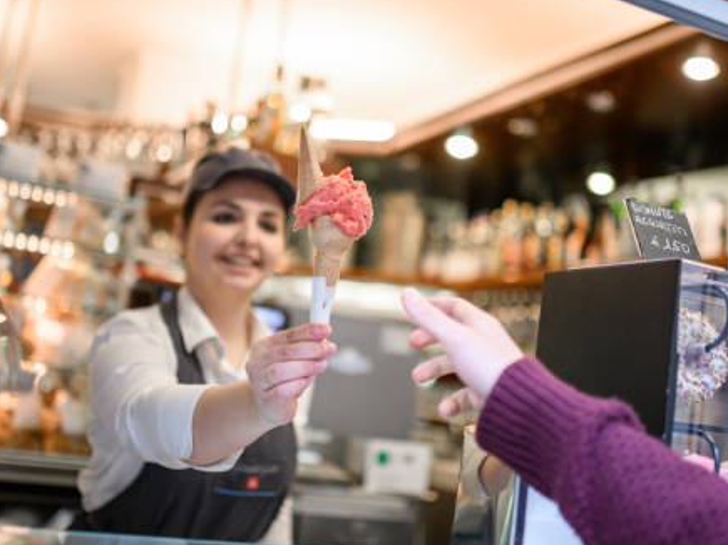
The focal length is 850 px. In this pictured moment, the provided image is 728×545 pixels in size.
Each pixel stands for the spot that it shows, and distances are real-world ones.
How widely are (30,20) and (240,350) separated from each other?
3665 millimetres

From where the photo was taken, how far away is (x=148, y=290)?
314 cm

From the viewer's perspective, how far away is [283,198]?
2114 millimetres

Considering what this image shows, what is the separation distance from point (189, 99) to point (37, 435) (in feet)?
11.5

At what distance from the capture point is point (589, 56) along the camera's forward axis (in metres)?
4.06

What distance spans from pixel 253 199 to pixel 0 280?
145cm

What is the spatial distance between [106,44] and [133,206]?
2.45 m

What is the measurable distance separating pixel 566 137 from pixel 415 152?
131cm

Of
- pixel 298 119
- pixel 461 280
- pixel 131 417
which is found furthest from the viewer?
pixel 461 280

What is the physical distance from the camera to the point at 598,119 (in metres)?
4.47

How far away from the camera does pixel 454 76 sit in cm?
501

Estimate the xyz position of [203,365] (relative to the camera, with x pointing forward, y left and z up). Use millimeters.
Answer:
(1971, 373, -216)

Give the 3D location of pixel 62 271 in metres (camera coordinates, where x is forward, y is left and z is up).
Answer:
(3.12, 1.11, 0.00)

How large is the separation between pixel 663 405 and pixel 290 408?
20.7 inches

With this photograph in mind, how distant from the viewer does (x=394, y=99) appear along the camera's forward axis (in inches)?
219

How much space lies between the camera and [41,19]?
4929 millimetres

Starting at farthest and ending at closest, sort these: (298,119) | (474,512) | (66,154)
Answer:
(66,154)
(298,119)
(474,512)

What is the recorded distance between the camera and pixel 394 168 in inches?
248

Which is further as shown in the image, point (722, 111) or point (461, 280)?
point (461, 280)

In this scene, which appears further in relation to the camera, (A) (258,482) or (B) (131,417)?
(A) (258,482)

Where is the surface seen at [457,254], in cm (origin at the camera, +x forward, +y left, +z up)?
(588, -65, 12)

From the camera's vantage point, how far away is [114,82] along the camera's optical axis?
588 centimetres

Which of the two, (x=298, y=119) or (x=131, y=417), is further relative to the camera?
(x=298, y=119)
